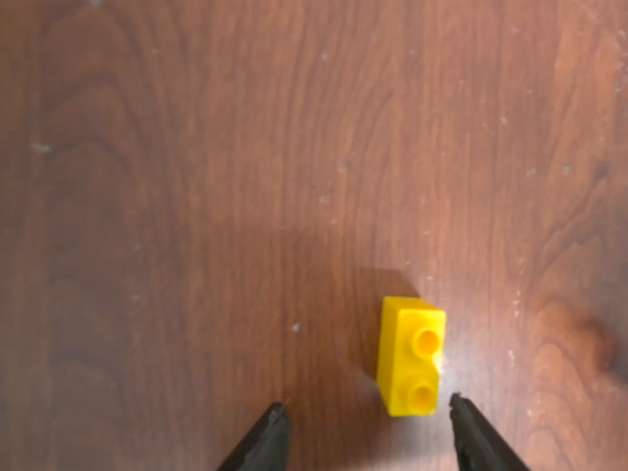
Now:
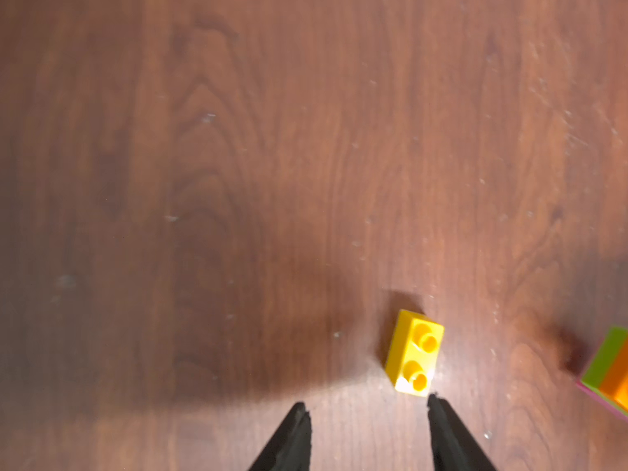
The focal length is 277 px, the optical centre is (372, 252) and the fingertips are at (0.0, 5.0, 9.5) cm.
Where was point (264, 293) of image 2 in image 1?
[188, 266]
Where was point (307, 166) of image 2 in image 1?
[253, 82]
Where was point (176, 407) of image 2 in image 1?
[54, 425]
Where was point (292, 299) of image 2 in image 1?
[230, 276]
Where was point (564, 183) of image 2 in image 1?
[612, 130]
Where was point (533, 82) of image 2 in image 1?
out of view
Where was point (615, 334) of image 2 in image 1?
out of view
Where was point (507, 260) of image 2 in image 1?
[534, 232]
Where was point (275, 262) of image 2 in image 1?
[205, 221]
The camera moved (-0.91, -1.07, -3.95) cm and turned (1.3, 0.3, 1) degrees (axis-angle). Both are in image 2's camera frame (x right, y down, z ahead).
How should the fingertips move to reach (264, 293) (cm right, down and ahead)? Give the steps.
In image 1: (188, 266)
Lens distortion: small
Corrected for the turn = (188, 266) rotated by (-1.3, -0.3, -1) degrees = (186, 276)
Shift in x = 186 − 264 = -78 px
Pixels from centre = 186 − 372 = -186 px
Depth = (focal length × move right − pixels from centre × move ahead) / shift = (277 × (-0.91) − (-186) × (-3.95)) / (-78) = (-252.07 − 734.7) / (-78) = -986.77 / (-78) = 12.7 cm
Right of the camera = (x − centre x) × depth / focal length = (264 − 372) × 12.7 / 277 = -5.0 cm
Down from the camera = (y − centre y) × depth / focal length = (293 − 252) × 12.7 / 277 = 1.9 cm
Offset = (right, down, depth) − fingertips = (-5.0, 1.9, 12.7) − (0.0, 5.0, 9.5) = (-5.0, -3.1, 3.2) cm
Would closing now pinch that exact spot? no
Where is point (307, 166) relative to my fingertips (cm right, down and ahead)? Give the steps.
In image 1: (253, 82)
Lens distortion: small
Corrected for the turn = (253, 82) rotated by (-1.3, -0.3, -1) degrees = (250, 92)
Shift in y = 92 − 166 = -74 px
Pixels from centre = 92 − 252 = -160 px
Depth = (focal length × move down − pixels from centre × move ahead) / shift = (277 × (-1.07) − (-160) × (-3.95)) / (-74) = (-296.39 − 632) / (-74) = -928.39 / (-74) = 12.5 cm
Right of the camera ≈ -2.9 cm
Down from the camera ≈ -3.7 cm
Offset = (right, down, depth) − fingertips = (-2.9, -3.7, 12.5) − (0.0, 5.0, 9.5) = (-2.9, -8.7, 3.0) cm
Would closing now pinch that exact spot? no
